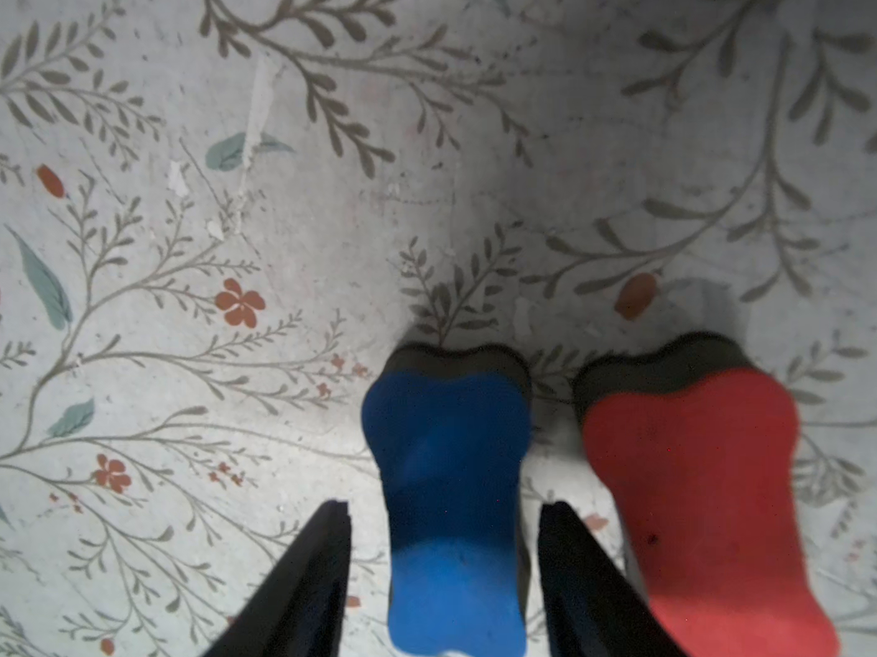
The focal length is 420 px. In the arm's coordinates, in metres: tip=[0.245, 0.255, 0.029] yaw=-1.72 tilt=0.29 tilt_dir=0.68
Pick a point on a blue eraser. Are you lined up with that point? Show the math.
Blue eraser: pixel (453, 436)
Going straight down, the gripper lands at: (450, 523)
Offset right in the image ≈ 0.001 m
Offset up in the image ≈ 0.021 m
Image right, in the arm's axes = (cos(yaw), sin(yaw)) = (cos(-1.72), sin(-1.72)) = (-0.149, -0.989)
Image up, in the arm's axes = (-sin(yaw), cos(yaw)) = (0.989, -0.149)
Move = offset right × image right + offset up × image up = 0.001 × (-0.149, -0.989) + 0.021 × (0.989, -0.149) = (0.021, -0.004) m
Target = tip + move = (0.245, 0.255) + (0.021, -0.004) = (0.266, 0.251) m
Length of the move = √(0.021² + (-0.004)²) = 0.021 m
Lined up (within 0.02 m)? 0.021 ≥ 0.02, so no
